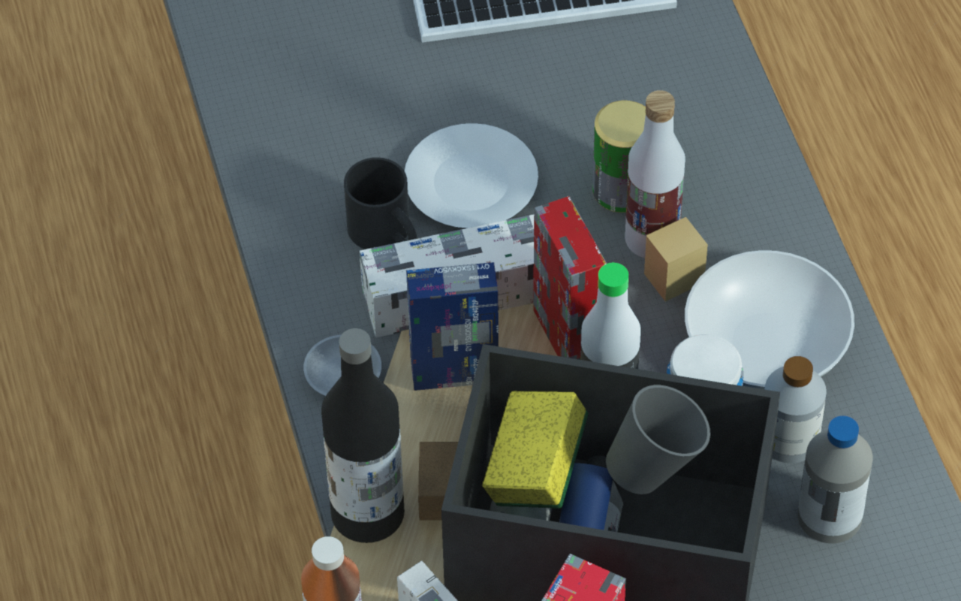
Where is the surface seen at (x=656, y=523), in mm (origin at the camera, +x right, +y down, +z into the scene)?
(180, 228, 3037)

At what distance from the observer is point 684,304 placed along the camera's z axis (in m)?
3.208

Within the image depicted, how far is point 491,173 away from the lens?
3.314m

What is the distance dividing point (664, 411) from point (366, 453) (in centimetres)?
29.8

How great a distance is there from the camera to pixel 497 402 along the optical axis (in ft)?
9.941

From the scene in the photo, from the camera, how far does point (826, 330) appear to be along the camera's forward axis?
3168 mm

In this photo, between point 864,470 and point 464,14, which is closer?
point 864,470

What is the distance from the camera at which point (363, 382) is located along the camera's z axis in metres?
2.841

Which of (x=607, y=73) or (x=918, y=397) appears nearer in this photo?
(x=607, y=73)

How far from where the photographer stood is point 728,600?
2877mm

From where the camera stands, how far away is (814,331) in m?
3.177

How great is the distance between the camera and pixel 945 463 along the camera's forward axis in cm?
390.2

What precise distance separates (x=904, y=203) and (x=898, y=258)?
0.097 meters

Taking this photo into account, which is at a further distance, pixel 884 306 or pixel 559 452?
pixel 884 306

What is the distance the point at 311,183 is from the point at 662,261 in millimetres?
419

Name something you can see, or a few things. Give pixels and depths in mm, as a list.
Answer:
- cylinder (587,496): 2920 mm

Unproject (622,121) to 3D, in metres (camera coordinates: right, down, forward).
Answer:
(0.153, -0.194, 3.204)

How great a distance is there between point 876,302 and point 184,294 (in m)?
0.950
